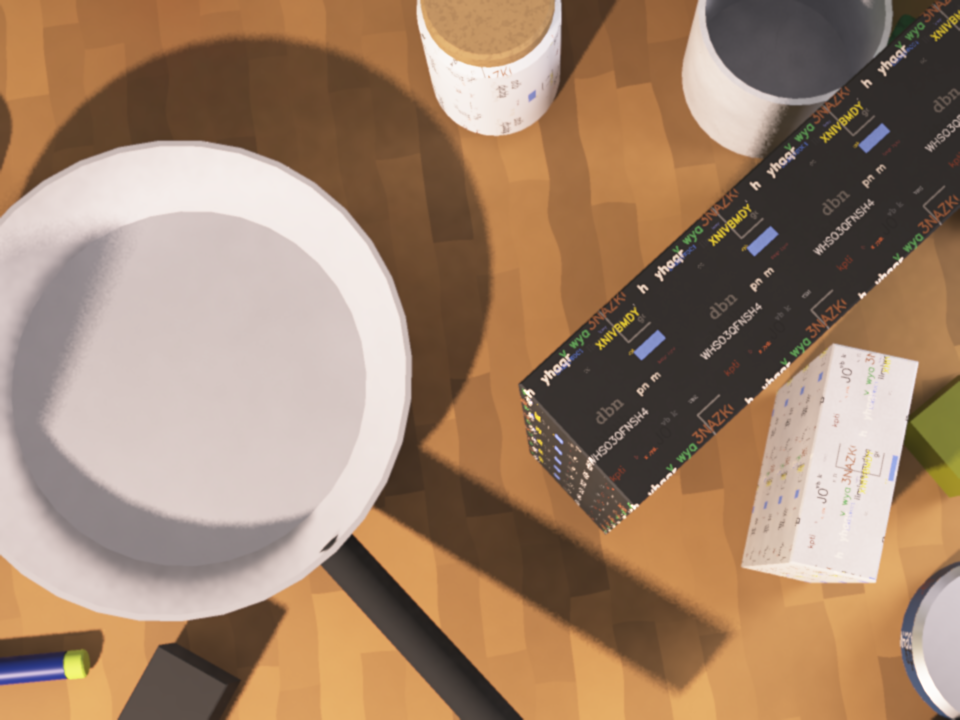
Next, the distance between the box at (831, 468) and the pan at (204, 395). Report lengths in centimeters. 34.1
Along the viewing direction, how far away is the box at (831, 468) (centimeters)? 66.5
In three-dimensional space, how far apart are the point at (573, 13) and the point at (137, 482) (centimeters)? 33.7
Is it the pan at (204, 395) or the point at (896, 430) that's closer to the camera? point at (896, 430)
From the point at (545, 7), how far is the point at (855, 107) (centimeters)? 22.3
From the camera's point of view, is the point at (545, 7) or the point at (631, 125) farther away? point at (631, 125)
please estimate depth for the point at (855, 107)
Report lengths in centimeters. 55.8
